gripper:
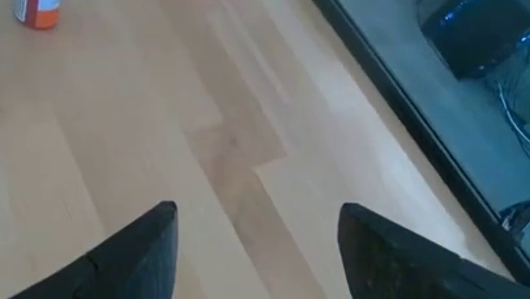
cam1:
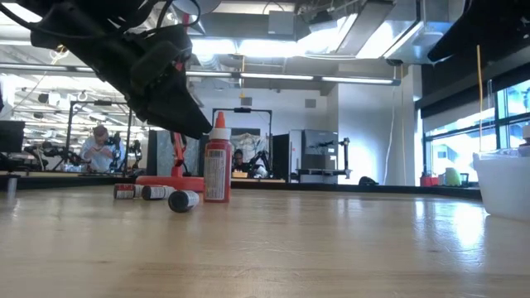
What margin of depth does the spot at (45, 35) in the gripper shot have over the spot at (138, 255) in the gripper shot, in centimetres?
The depth gap between the spot at (138, 255) in the gripper shot and the farther spot at (45, 35) in the gripper shot is 24.8 cm.
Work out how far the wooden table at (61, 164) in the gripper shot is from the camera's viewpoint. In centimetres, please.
The wooden table at (61, 164) in the gripper shot is at a depth of 27.6 cm.
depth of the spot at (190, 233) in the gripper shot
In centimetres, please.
Measured from the camera, the spot at (190, 233) in the gripper shot is 29.9 cm away.
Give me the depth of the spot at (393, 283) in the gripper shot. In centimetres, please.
The camera sees the spot at (393, 283) in the gripper shot at a depth of 8.2 cm.
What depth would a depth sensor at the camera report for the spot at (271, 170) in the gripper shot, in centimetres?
The scene depth at the spot at (271, 170) in the gripper shot is 37.3 cm.
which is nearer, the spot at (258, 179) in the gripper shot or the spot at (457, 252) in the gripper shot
The spot at (258, 179) in the gripper shot and the spot at (457, 252) in the gripper shot differ in depth, and the closer of them is the spot at (258, 179) in the gripper shot.
